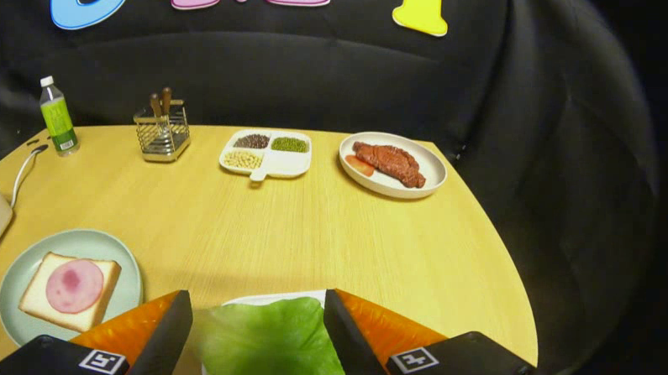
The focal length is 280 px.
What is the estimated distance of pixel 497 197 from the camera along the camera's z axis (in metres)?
0.796

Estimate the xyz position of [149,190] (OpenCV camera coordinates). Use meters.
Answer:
(-0.288, 0.005, 0.366)

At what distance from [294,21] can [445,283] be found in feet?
2.064

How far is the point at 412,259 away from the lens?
33.7 centimetres

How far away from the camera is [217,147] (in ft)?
1.689

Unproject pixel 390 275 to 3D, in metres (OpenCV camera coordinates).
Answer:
(0.072, 0.118, 0.310)

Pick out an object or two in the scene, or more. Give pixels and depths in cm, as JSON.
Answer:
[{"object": "light wood-grain table", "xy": [256, 225], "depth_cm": 34.9}]

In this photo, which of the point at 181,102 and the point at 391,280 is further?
the point at 181,102

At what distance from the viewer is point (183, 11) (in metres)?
0.430

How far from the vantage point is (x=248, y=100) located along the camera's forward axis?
616mm

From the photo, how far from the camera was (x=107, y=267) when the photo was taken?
0.210 meters

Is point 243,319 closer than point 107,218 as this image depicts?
Yes

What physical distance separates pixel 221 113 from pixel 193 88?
0.341 ft

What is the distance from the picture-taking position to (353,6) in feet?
1.645

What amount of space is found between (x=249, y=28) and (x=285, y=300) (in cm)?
60.9

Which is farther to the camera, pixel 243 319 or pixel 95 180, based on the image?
pixel 95 180

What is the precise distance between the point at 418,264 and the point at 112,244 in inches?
14.76

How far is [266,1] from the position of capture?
46.1 cm
